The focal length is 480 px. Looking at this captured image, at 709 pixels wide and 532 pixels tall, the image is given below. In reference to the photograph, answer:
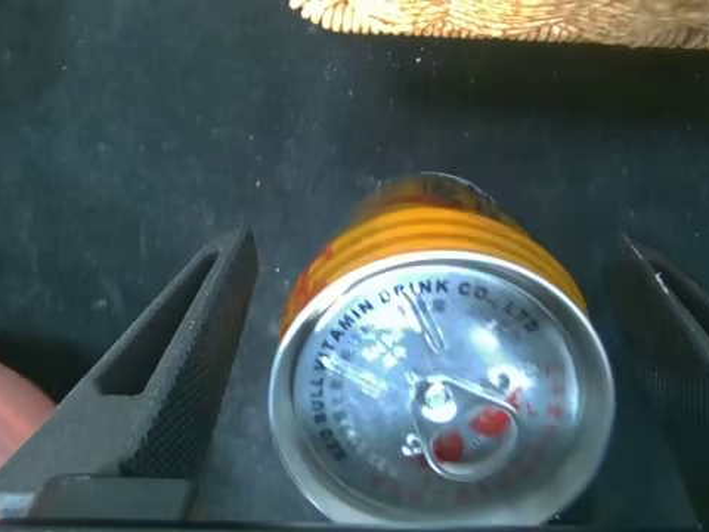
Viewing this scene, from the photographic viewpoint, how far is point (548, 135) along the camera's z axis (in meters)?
0.148

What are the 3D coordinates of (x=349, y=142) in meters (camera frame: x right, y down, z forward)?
(-0.001, -0.040, 0.157)

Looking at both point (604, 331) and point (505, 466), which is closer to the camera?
point (505, 466)

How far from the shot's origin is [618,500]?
0.182 meters

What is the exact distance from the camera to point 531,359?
0.078m

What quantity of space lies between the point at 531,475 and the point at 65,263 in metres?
0.172

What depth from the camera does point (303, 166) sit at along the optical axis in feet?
0.528

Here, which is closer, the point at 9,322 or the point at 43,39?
the point at 43,39

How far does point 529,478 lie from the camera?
0.267 feet

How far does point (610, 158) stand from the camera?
0.147 meters

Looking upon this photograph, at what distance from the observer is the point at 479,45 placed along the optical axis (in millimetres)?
143

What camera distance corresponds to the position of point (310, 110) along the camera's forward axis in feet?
0.510

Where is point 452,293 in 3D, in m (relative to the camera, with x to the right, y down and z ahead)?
(0.016, 0.004, 0.077)

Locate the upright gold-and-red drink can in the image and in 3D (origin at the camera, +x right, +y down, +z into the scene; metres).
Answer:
(433, 376), at (0.013, 0.019, 0.080)

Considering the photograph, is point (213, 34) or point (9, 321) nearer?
point (213, 34)

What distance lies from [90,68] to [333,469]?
0.486 ft

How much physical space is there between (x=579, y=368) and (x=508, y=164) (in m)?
0.090

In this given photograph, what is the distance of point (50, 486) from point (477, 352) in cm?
6.3
